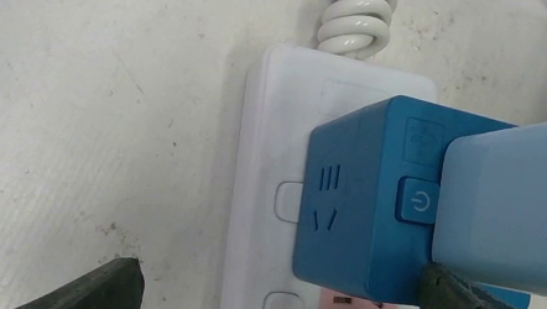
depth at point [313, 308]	20 cm
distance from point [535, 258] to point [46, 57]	18 cm
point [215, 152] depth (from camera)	23 cm
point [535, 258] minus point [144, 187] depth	-10 cm
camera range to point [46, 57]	21 cm
